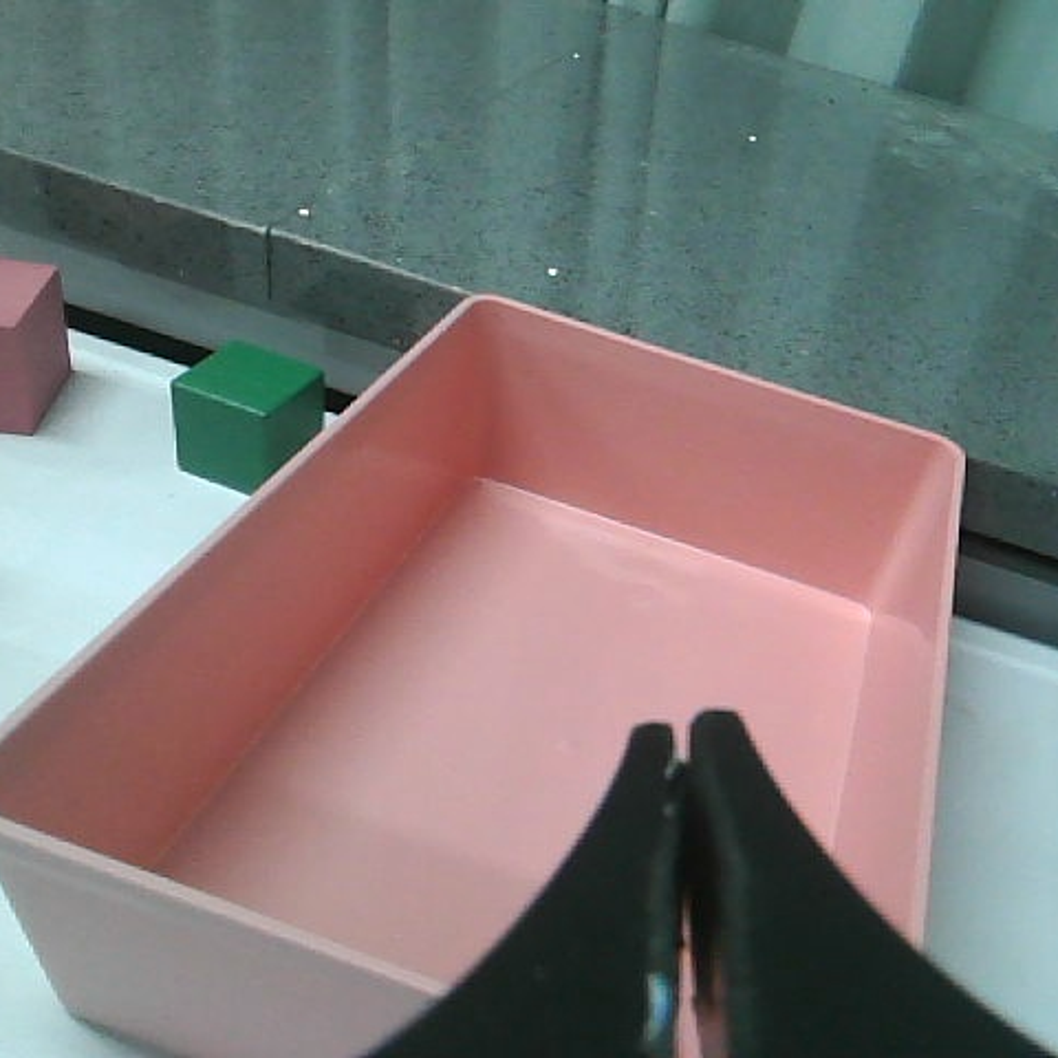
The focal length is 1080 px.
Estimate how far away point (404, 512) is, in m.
0.48
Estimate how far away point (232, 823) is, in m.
0.37
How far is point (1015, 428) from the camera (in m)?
0.53
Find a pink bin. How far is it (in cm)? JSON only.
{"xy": [292, 794], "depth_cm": 38.7}
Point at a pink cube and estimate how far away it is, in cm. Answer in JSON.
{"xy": [27, 369], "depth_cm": 50.3}
